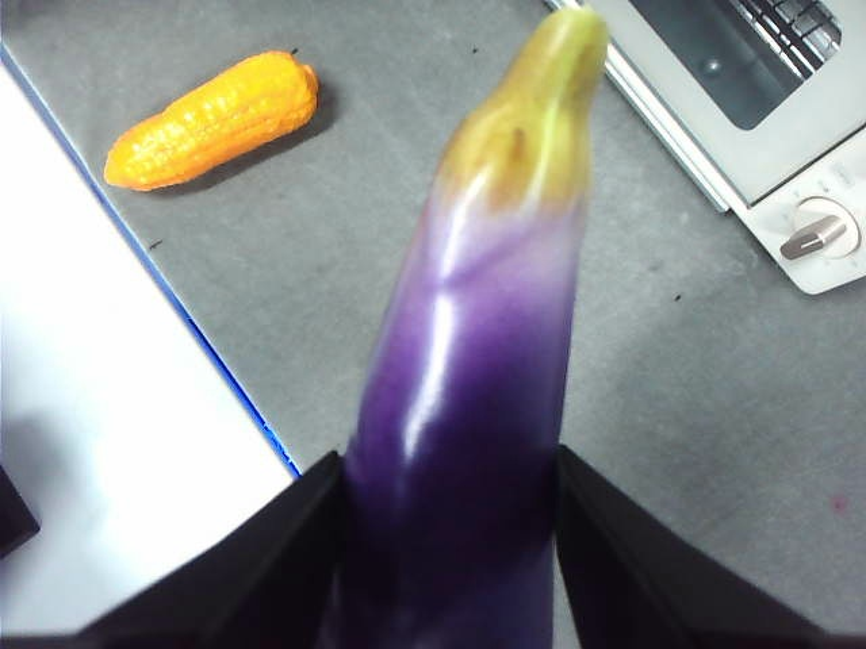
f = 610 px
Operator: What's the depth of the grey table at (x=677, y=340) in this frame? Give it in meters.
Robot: Roughly 0.391 m.
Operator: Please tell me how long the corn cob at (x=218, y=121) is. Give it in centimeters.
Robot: Approximately 14.1 cm.
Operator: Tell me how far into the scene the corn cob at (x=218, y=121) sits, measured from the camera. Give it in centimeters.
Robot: Depth: 35.9 cm.
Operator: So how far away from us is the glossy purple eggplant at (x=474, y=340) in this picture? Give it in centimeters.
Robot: Looks like 9.8 cm.
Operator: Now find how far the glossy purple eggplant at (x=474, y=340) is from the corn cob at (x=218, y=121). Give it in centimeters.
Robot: I get 31.9 cm.
